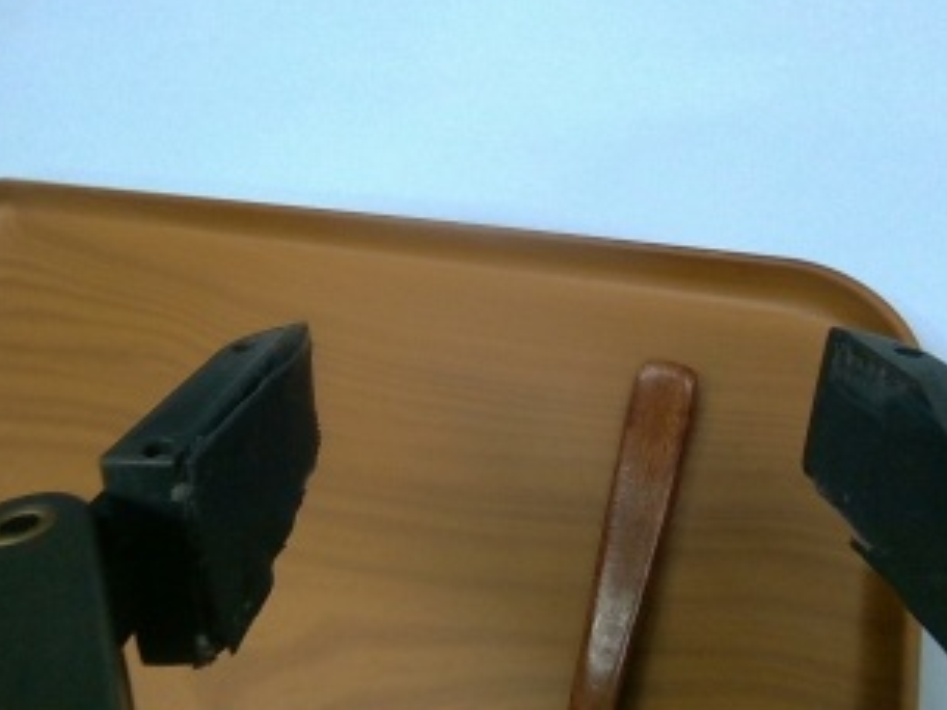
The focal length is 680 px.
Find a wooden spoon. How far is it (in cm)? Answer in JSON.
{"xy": [658, 421], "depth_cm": 17.3}
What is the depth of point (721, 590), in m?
0.154
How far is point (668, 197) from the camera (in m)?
0.215
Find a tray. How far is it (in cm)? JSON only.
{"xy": [60, 294], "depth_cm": 26.2}
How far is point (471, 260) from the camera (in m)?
0.217
